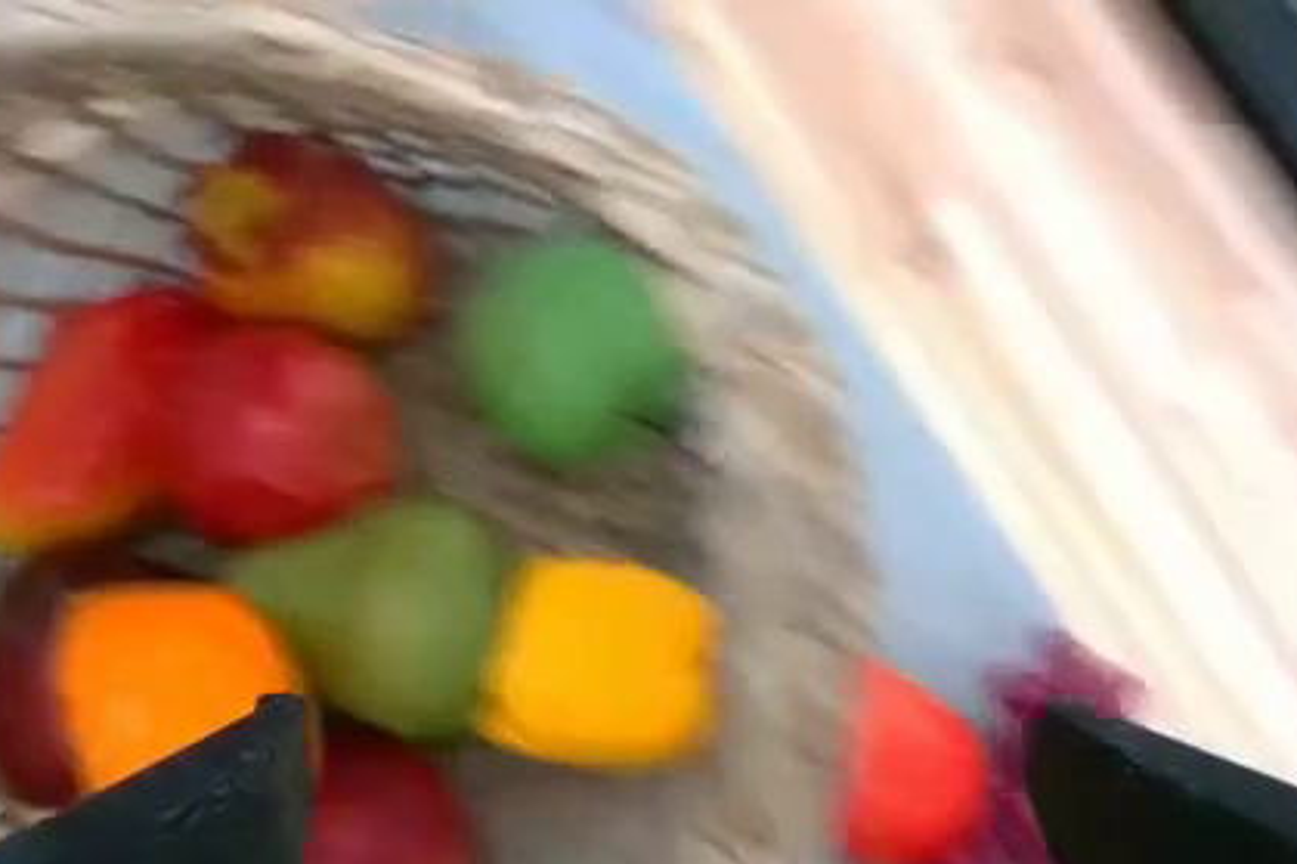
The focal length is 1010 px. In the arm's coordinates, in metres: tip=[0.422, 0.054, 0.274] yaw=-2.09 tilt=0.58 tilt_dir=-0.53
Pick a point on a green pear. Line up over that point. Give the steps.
Green pear: pixel (385, 605)
Where the gripper would land: (620, 770)
Offset right in the picture ≈ -0.073 m
Offset up in the picture ≈ 0.048 m
Picture right, in the arm's axes = (cos(yaw), sin(yaw)) = (cos(-2.09), sin(-2.09)) = (-0.496, -0.868)
Picture up, in the arm's axes = (-sin(yaw), cos(yaw)) = (0.868, -0.496)
Move = offset right × picture right + offset up × picture up = -0.073 × (-0.496, -0.868) + 0.048 × (0.868, -0.496) = (0.078, 0.040) m
Goal = tip + move = (0.422, 0.054) + (0.078, 0.040) = (0.500, 0.094) m
Length of the move = √(0.078² + 0.040²) = 0.088 m
Lined up to begin with (within 0.02 m)? 0.088 ≥ 0.02, so no
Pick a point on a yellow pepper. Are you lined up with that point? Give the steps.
Yellow pepper: pixel (598, 658)
Where the gripper would land: (620, 770)
Offset right in the picture ≈ -0.008 m
Offset up in the picture ≈ 0.034 m
Picture right, in the arm's axes = (cos(yaw), sin(yaw)) = (cos(-2.09), sin(-2.09)) = (-0.496, -0.868)
Picture up, in the arm's axes = (-sin(yaw), cos(yaw)) = (0.868, -0.496)
Move = offset right × picture right + offset up × picture up = -0.008 × (-0.496, -0.868) + 0.034 × (0.868, -0.496) = (0.033, -0.010) m
Goal = tip + move = (0.422, 0.054) + (0.033, -0.010) = (0.455, 0.044) m
Length of the move = √(0.033² + (-0.010)²) = 0.034 m
Lined up (within 0.02 m)? 0.034 ≥ 0.02, so no
